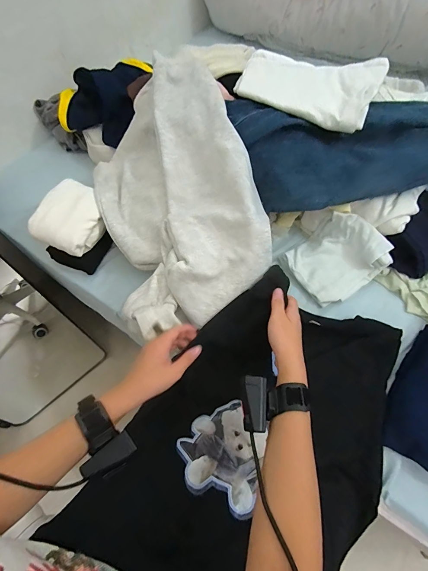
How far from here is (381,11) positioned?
851 millimetres

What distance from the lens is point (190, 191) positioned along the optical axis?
568 millimetres

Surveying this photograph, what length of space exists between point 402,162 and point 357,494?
58.8 cm

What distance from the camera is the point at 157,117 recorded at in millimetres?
590

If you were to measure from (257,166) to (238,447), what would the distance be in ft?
1.703

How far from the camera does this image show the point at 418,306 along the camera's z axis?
576 millimetres

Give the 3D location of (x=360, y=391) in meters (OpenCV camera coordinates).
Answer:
(0.256, 0.184, 0.523)

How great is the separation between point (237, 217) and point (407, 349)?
1.269 feet

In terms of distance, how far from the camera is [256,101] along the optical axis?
22.34 inches

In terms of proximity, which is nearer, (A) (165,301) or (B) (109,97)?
(A) (165,301)

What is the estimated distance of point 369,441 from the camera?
0.485 m

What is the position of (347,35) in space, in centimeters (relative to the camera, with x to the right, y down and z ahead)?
(40.9, -76.5, 92.0)

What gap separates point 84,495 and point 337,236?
0.652m

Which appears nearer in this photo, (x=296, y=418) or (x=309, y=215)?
(x=296, y=418)

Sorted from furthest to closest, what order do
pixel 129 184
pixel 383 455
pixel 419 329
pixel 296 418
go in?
pixel 129 184, pixel 419 329, pixel 383 455, pixel 296 418

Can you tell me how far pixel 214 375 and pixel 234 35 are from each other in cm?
121.6

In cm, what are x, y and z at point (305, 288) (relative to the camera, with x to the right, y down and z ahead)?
(18.5, 0.6, 60.3)

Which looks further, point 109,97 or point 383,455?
point 109,97

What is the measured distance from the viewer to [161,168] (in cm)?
60.0

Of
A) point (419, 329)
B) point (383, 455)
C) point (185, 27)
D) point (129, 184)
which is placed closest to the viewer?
point (383, 455)

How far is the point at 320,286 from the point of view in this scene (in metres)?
0.596

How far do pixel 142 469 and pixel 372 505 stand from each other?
0.367 m

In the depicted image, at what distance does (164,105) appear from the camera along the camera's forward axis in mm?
594
